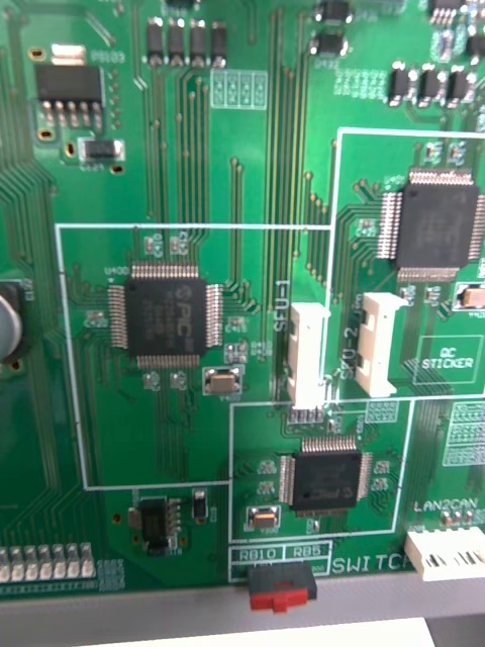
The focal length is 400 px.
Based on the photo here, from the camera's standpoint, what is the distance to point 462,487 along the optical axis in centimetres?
6.2

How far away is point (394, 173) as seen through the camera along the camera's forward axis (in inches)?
1.89

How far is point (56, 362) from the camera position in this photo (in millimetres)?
51

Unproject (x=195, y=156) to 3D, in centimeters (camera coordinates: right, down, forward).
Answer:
(-0.5, -1.9, 4.6)

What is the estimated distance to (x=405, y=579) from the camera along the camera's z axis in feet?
0.220

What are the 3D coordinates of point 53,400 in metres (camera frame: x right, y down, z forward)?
(-0.024, 0.010, 0.052)

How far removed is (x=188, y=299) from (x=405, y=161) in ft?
0.103

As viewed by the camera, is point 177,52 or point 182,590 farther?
point 182,590

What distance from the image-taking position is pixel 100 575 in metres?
0.061

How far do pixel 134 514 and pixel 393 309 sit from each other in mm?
46

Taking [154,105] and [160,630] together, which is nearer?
[154,105]

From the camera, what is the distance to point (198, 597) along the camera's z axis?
6.4 cm

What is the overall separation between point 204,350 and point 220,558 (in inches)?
1.39

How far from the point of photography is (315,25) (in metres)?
0.043

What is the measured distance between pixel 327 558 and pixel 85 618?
1.59 inches

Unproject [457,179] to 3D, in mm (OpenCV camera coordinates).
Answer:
(27, -18, 49)

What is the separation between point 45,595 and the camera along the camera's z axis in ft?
0.201

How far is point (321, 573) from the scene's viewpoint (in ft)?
0.213

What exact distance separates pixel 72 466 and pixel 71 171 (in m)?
0.039

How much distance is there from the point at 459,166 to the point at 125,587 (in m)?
0.077
